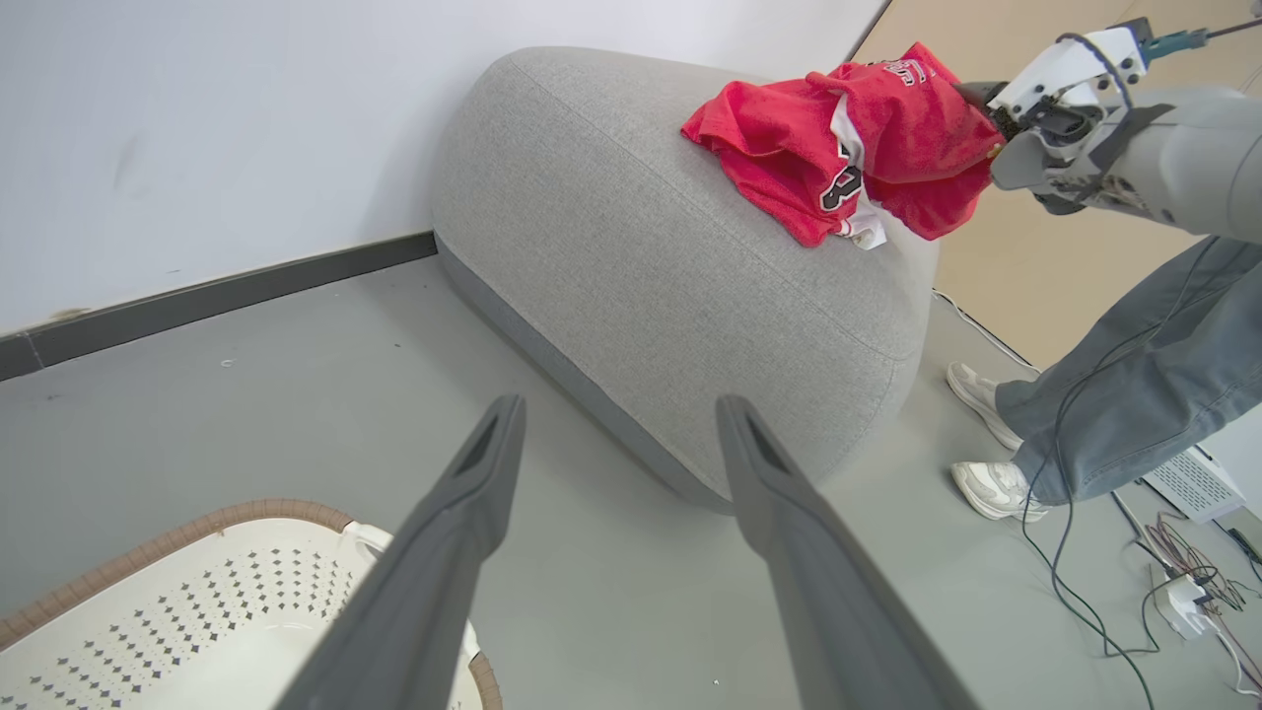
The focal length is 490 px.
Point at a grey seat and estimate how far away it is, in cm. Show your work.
Pixel: (659, 294)
Opposite edges: (489, 69), (874, 431)
Apparent size = sqrt((874 - 489)**2 + (431 - 69)**2) = 528 px
True size ~ 51.1 cm
Distance from the camera = focal length * true size / apparent size = 490 * 51.1 / 528 = 47.4 cm
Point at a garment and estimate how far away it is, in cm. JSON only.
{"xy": [1119, 430], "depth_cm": 78.6}
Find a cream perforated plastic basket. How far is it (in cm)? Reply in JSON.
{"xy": [194, 632], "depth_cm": 29.9}
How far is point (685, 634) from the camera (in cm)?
50.0
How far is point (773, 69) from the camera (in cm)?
117.8
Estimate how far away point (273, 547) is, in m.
0.295
